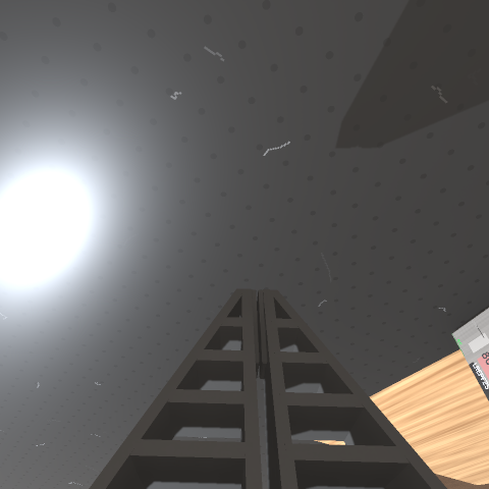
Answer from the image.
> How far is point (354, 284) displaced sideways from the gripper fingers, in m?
right by 0.054m
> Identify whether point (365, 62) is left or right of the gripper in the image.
right
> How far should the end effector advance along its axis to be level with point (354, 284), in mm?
46mm
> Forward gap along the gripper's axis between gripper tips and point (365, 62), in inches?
1.8in
